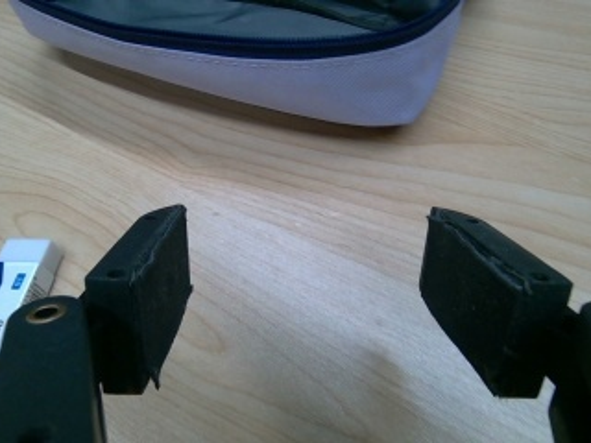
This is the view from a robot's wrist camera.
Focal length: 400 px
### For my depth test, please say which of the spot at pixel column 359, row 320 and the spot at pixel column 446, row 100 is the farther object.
the spot at pixel column 446, row 100

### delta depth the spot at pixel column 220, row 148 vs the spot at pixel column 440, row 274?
approximately 8 centimetres

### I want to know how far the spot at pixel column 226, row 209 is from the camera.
approximately 16 centimetres

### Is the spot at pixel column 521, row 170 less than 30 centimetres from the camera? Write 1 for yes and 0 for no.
1

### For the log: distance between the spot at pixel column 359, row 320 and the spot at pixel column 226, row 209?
approximately 7 centimetres

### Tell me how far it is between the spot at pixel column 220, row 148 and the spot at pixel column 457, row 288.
approximately 12 centimetres

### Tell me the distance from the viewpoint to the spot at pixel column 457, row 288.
approximately 9 centimetres

